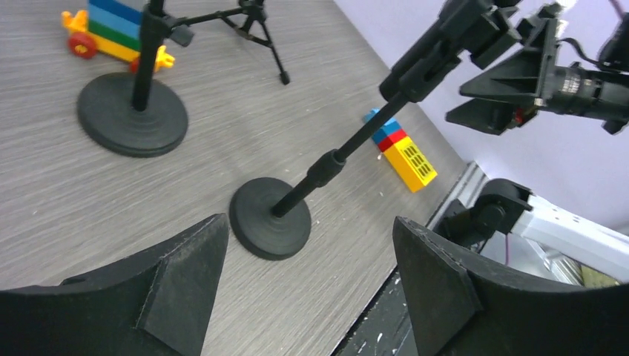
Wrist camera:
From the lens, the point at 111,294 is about 63 mm away.
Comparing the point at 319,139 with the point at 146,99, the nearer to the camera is the point at 146,99.
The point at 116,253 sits 298 mm from the camera.
